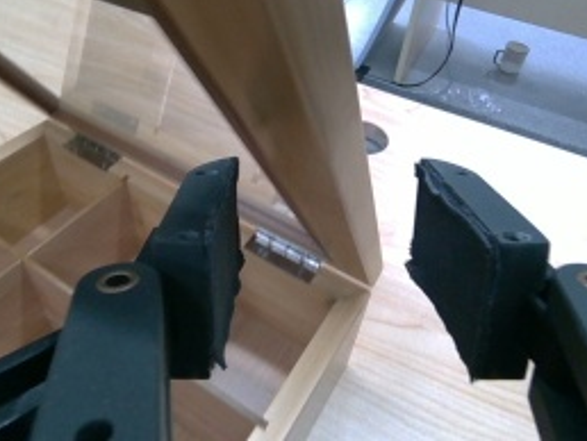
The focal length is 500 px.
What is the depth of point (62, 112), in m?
0.315
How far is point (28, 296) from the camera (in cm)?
24.7
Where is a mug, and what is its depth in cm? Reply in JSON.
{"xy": [510, 55], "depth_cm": 188.1}
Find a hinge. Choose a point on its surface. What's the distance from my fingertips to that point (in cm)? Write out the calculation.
Where the fingertips would meet: pixel (326, 196), depth ≈ 11.2 cm
Hinge: pixel (274, 248), depth ≈ 25.2 cm
Forward = object depth − fingertip depth = 25.2 − 11.2 = 14.0 cm
Right of the fingertips ≈ -1.6 cm
Down from the fingertips ≈ 3.5 cm
Distance = √(forward² + right² + down²) = √(14.0² + (-1.6)² + 3.5²) = 14.5 cm
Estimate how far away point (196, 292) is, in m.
0.073
